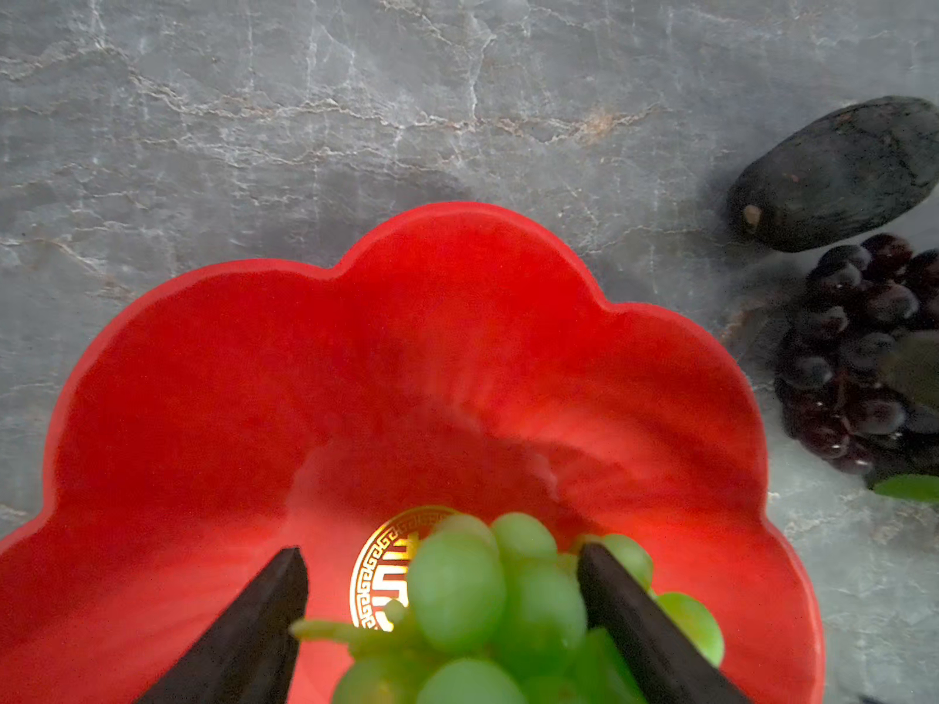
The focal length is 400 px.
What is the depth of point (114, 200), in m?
0.148
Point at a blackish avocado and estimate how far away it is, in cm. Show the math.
Pixel: (845, 174)
Endpoints: (812, 122), (870, 230)
Apparent span = sqrt((870 - 812)^2 + (230 - 122)^2) = 123 px
Physical span: about 5.0 cm
Depth = focal length * physical span / apparent span = 400 * 5.0 / 123 = 16.3 cm
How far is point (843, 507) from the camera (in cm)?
20.6
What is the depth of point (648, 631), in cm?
6.7
